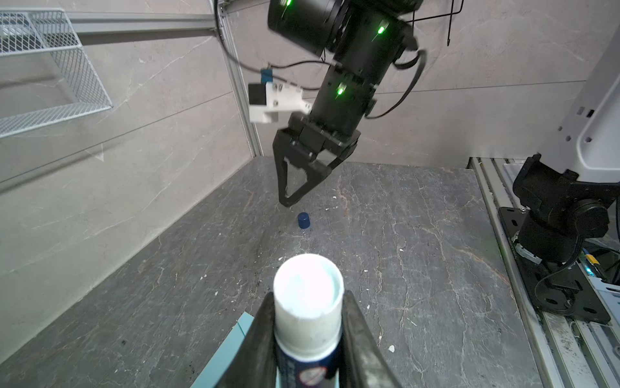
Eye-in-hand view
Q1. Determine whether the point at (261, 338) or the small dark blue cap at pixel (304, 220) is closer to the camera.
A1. The point at (261, 338)

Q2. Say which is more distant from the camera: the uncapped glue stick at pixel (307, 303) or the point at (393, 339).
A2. The point at (393, 339)

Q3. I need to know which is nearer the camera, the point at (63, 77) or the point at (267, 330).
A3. The point at (267, 330)

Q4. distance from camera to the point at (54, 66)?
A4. Approx. 386 mm

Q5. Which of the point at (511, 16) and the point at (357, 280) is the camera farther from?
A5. The point at (511, 16)

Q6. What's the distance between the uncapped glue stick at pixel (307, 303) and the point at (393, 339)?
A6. Approx. 293 mm

